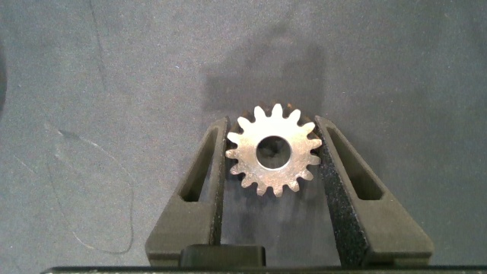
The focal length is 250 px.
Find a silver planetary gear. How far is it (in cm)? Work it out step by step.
Position in the image: (275, 129)
Edges: (270, 186), (277, 103)
Apparent span = sqrt((277 - 270)**2 + (186 - 103)**2) = 83 px
Physical span ~ 3.9 cm
Distance = focal length * physical span / apparent span = 250 * 3.9 / 83 = 11.7 cm
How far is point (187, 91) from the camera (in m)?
0.13
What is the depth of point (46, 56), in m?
0.13
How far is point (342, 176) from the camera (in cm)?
8.4
